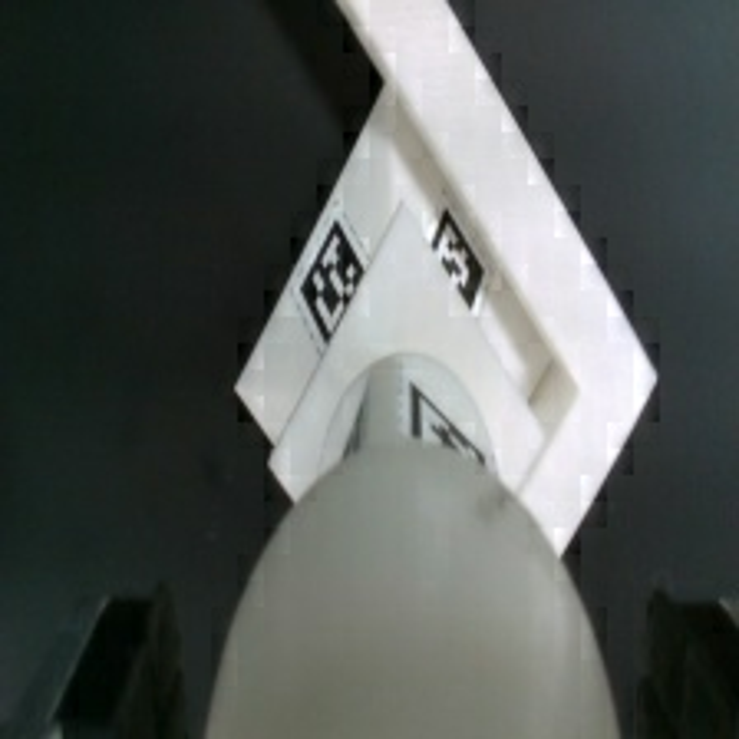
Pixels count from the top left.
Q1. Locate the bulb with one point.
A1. column 414, row 595

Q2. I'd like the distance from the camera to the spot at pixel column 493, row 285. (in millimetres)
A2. 190 millimetres.

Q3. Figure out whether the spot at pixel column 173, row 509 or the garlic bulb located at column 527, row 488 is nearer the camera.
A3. No garlic bulb visible.

